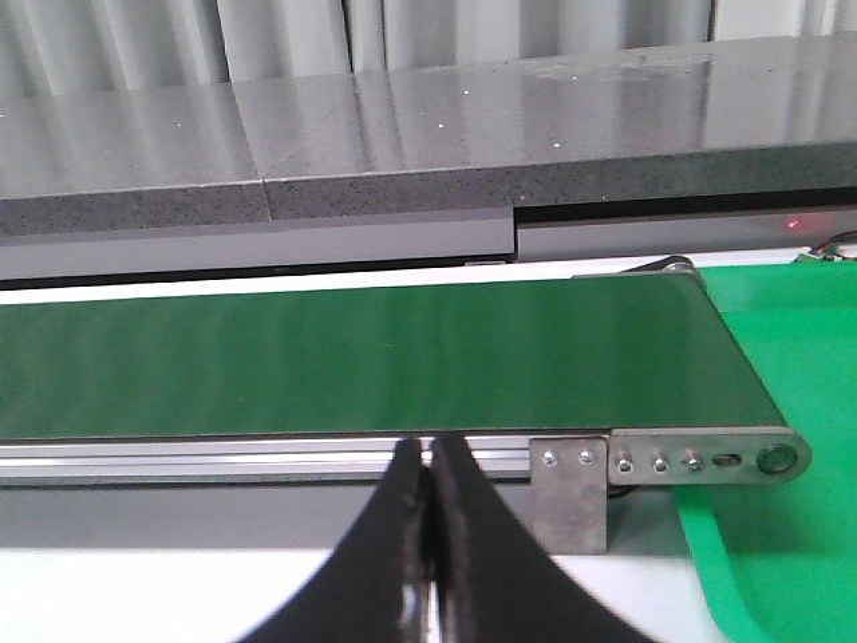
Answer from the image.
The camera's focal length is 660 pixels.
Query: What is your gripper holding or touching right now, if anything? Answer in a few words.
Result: Nothing
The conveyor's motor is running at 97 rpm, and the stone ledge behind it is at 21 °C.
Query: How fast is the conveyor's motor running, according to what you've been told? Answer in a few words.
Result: 97 rpm
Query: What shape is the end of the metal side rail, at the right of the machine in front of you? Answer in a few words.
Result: Rounded
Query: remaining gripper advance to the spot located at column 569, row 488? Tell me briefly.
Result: About 0.155 metres along the axis.
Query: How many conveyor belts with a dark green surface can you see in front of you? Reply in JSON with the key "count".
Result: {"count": 1}
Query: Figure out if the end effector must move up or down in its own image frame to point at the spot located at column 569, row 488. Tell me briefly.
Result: Down, as the camera sees it.
